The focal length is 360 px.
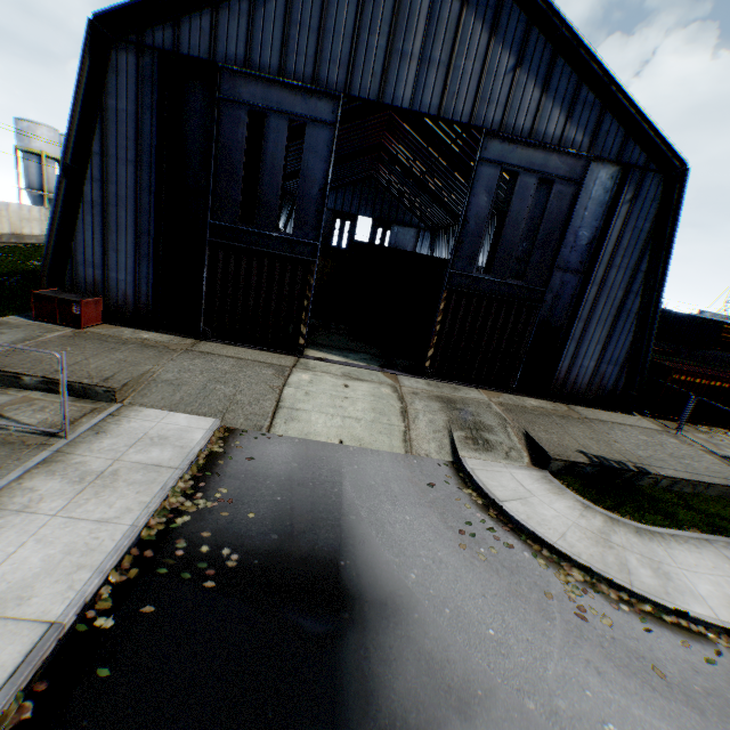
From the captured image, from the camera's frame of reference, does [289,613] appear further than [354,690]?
Yes

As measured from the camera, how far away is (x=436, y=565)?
24.8ft

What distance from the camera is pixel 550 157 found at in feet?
48.4

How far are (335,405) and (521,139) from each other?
12.8 m

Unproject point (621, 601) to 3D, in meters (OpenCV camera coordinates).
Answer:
(5.32, 4.92, 7.59)

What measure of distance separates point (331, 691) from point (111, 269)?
17.1 meters

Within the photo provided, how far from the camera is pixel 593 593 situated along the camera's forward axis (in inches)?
301

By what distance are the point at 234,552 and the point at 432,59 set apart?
1729 centimetres

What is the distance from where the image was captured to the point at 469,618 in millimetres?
6523

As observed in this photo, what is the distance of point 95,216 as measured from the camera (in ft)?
49.0

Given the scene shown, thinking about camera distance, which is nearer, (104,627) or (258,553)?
(104,627)

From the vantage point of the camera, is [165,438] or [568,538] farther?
[165,438]

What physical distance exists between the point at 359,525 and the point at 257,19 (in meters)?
17.3

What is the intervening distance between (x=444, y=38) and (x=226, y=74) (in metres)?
8.21

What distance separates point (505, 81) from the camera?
46.2 ft

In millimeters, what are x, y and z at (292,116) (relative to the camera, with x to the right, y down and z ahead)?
(-2780, -9521, 14008)

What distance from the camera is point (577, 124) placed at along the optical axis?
1460cm

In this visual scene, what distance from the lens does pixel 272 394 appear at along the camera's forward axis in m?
12.7

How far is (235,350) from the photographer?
625 inches

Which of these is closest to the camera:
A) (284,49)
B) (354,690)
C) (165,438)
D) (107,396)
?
(354,690)

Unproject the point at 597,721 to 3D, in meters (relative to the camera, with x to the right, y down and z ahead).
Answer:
(3.40, 5.21, 5.34)

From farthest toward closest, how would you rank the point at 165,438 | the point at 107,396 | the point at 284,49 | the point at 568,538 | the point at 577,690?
the point at 284,49 → the point at 107,396 → the point at 165,438 → the point at 568,538 → the point at 577,690

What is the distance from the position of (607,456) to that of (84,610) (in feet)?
48.1
